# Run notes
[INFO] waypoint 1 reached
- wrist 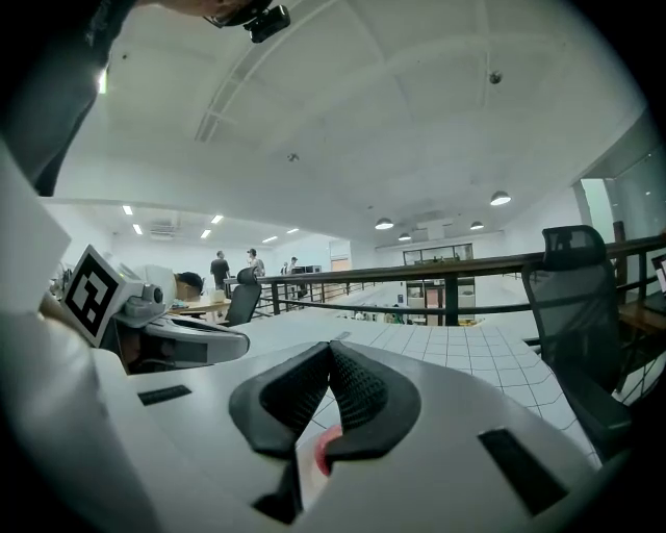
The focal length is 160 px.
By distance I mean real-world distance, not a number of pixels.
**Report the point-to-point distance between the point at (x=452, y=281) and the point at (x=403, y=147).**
3.40 m.

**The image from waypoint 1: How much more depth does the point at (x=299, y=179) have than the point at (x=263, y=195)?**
0.54 m.

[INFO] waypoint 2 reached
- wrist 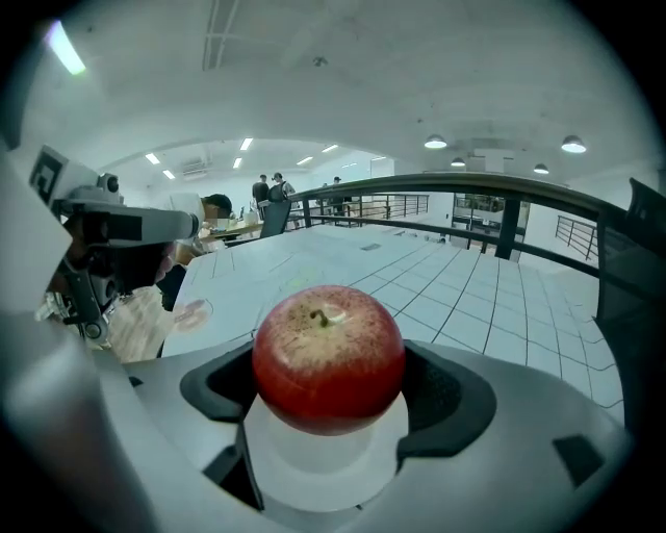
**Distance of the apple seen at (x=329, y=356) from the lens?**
0.06 m.

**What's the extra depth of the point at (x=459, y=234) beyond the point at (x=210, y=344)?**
0.35 m.

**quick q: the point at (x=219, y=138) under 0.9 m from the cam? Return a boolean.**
False

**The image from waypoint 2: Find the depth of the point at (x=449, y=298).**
0.25 m.

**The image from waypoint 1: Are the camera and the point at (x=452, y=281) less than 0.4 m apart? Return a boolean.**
False

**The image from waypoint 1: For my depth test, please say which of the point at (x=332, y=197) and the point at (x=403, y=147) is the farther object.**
The point at (x=332, y=197).

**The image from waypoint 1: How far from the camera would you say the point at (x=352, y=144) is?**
2.73 m.

